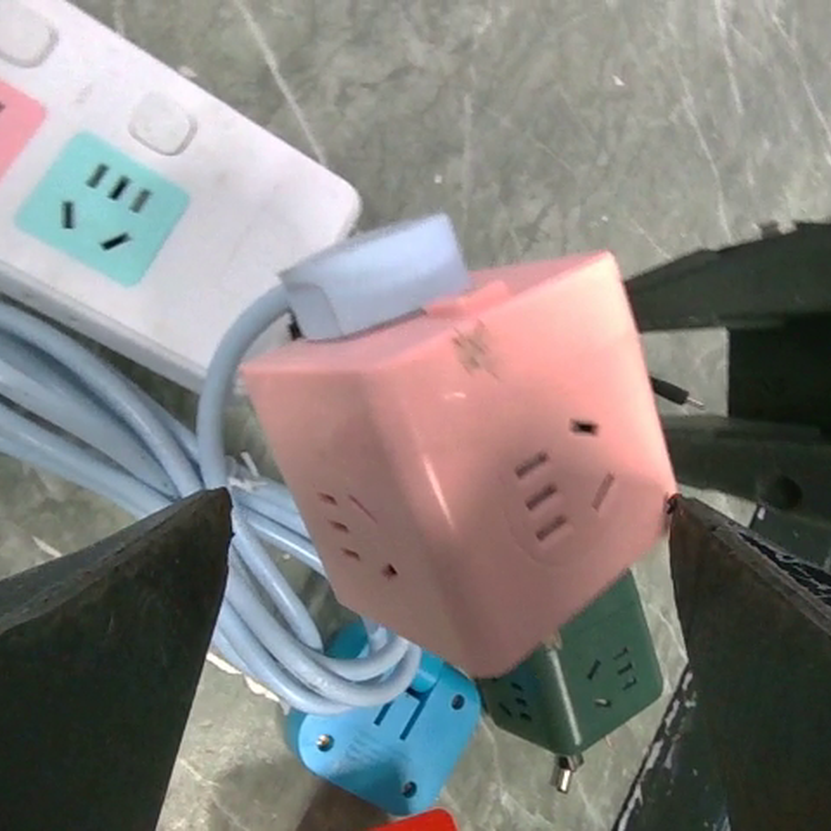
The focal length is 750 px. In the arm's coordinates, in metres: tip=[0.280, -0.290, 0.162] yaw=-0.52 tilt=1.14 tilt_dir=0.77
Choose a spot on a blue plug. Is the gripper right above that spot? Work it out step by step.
Blue plug: pixel (386, 748)
Spot straight below the gripper: (448, 507)
Gap right in the picture ~ 0.050 m, ignoring height (the point only appears left of the landing spot because of the viewpoint)
Gap up in the picture ~ -0.081 m
Picture right, in the arm's axes = (cos(yaw), sin(yaw)) = (cos(-0.52), sin(-0.52)) = (0.868, -0.497)
Picture up, in the arm's axes = (-sin(yaw), cos(yaw)) = (0.497, 0.868)
Move = gap right * picture right + gap up * picture up = 0.050 * (0.868, -0.497) + (-0.081) * (0.497, 0.868) = (0.003, -0.095) m
Target = tip + move = (0.280, -0.290) + (0.003, -0.095) = (0.283, -0.385) m
Length of the move = sqrt(0.003**2 + (-0.095)**2) = 0.095 m
Lined up (within 0.02 m)? 0.095 >= 0.02, so no
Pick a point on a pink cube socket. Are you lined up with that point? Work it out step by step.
Pink cube socket: pixel (463, 423)
Spot straight below the gripper: (448, 507)
Gap right in the picture ~ -0.015 m
Gap up in the picture ~ 0.011 m
Picture right, in the arm's axes = (cos(yaw), sin(yaw)) = (cos(-0.52), sin(-0.52)) = (0.868, -0.497)
Picture up, in the arm's axes = (-sin(yaw), cos(yaw)) = (0.497, 0.868)
Move = gap right * picture right + gap up * picture up = -0.015 * (0.868, -0.497) + 0.011 * (0.497, 0.868) = (-0.008, 0.017) m
Target = tip + move = (0.280, -0.290) + (-0.008, 0.017) = (0.272, -0.273) m
Length of the move = sqrt((-0.008)**2 + 0.017**2) = 0.019 m
Lined up (within 0.02 m)? 0.019 < 0.02, so yes
